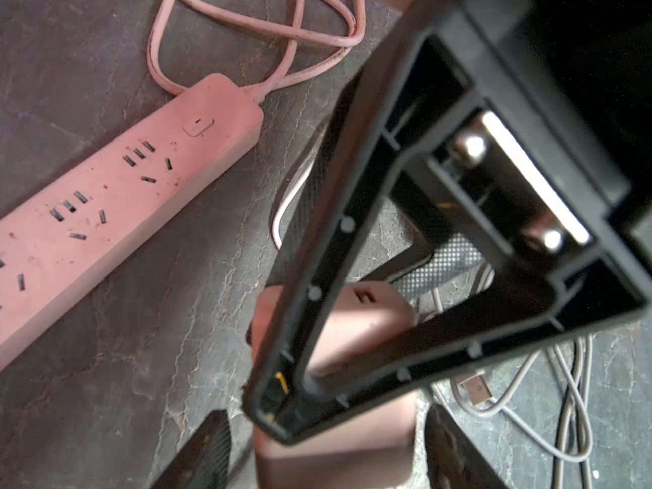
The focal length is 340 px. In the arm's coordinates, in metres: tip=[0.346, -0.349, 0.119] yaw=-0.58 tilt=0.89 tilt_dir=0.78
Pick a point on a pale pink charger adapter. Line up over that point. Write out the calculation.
Pale pink charger adapter: at (333, 456)
Where the gripper would land: (327, 423)
Offset right in the picture ≈ -0.003 m
Offset up in the picture ≈ -0.005 m
Picture right, in the arm's axes = (cos(yaw), sin(yaw)) = (cos(-0.58), sin(-0.58)) = (0.836, -0.548)
Picture up, in the arm's axes = (-sin(yaw), cos(yaw)) = (0.548, 0.836)
Move = offset right * picture right + offset up * picture up = -0.003 * (0.836, -0.548) + (-0.005) * (0.548, 0.836) = (-0.005, -0.003) m
Target = tip + move = (0.346, -0.349) + (-0.005, -0.003) = (0.341, -0.352) m
Distance to move = sqrt((-0.005)^2 + (-0.003)^2) = 0.006 m
Lined up before moving (within 0.02 m)? 0.006 < 0.02, so yes
